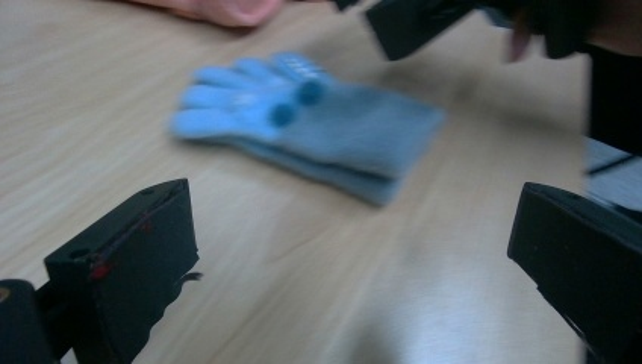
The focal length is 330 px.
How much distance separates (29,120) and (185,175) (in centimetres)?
8.7

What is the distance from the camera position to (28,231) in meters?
0.127

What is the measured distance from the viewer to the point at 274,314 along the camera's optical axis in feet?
0.396

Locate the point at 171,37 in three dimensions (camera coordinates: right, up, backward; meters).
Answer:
(-0.105, 0.103, -0.232)

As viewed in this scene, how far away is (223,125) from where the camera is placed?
0.540 feet

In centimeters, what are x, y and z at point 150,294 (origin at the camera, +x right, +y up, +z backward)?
(-3.6, -2.4, -6.9)

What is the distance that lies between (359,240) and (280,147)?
5.9cm

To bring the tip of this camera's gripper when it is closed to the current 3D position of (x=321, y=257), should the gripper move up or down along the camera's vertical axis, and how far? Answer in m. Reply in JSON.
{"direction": "down", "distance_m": 0.025}

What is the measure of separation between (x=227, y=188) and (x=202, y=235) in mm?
27

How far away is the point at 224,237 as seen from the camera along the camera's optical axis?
0.138m

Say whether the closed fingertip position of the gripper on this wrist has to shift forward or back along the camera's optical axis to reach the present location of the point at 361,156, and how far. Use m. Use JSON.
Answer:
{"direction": "forward", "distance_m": 0.038}

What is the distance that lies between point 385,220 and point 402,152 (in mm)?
33

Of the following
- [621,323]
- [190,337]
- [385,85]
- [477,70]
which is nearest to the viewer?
[621,323]

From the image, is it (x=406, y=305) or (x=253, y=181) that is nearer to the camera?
(x=406, y=305)

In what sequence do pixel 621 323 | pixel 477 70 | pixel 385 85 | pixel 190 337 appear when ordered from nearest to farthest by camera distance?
pixel 621 323 → pixel 190 337 → pixel 385 85 → pixel 477 70

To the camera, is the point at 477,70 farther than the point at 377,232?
Yes

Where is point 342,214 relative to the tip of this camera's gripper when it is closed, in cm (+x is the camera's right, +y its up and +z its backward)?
(0.0, -0.9, -4.3)

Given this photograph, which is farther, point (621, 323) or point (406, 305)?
point (406, 305)

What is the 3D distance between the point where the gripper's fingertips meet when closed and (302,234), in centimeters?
4.1

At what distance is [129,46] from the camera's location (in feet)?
0.714

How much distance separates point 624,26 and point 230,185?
0.219 m

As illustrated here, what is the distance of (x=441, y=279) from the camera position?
0.461 ft

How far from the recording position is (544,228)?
78 millimetres

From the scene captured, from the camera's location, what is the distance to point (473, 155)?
0.198m

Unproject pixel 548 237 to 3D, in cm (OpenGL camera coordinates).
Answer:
(5.5, -1.3, -7.7)

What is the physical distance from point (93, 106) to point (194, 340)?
0.141 metres

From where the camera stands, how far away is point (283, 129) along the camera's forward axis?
0.164 metres
